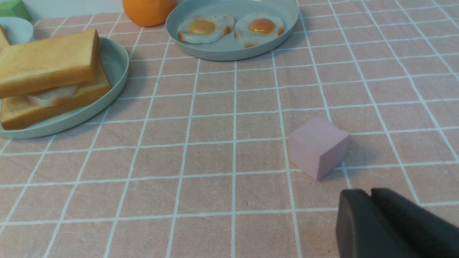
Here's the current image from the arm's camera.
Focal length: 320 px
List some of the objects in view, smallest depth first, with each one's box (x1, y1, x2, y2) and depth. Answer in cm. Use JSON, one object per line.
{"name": "pink cube", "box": [288, 116, 350, 180], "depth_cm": 25.6}
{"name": "toast sandwich", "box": [0, 30, 111, 130], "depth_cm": 34.7}
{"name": "fried egg", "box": [27, 84, 79, 107], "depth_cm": 35.4}
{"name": "toast sandwich", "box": [0, 29, 100, 99], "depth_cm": 35.7}
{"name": "gray-green plate", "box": [0, 37, 129, 139], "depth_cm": 43.3}
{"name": "fried egg", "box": [234, 13, 284, 48], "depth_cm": 45.5}
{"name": "fried egg", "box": [178, 15, 235, 44], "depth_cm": 46.7}

